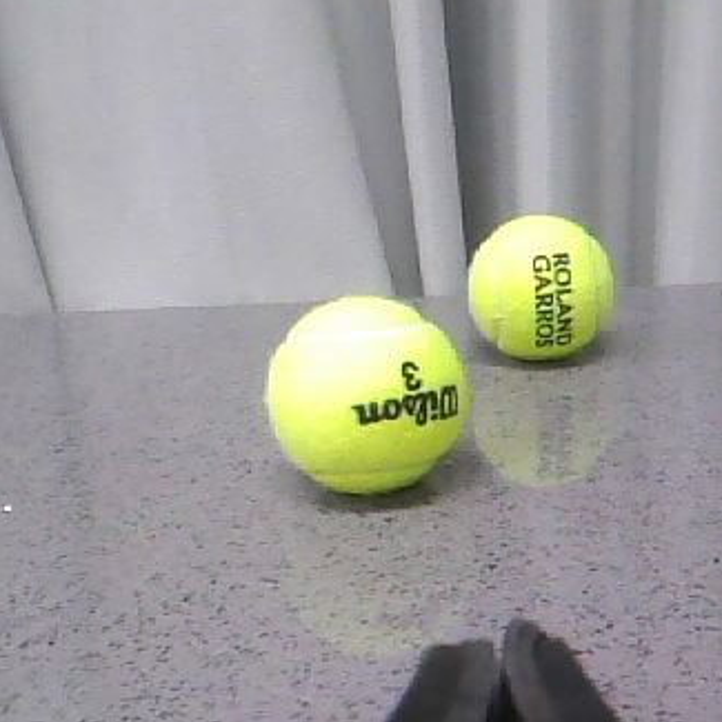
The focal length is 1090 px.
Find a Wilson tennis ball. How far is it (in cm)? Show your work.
Position in the image: (367, 385)
Edges: (291, 327), (436, 459)
Size in the image = √((436 − 291)² + (459 − 327)²) = 196 px
True size ≈ 6.5 cm
Distance from the camera = focal length × true size / size in the image = 1090 × 6.5 / 196 = 36.1 cm
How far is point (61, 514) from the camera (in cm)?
37.9
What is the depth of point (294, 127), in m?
0.602
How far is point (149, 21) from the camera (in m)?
0.577
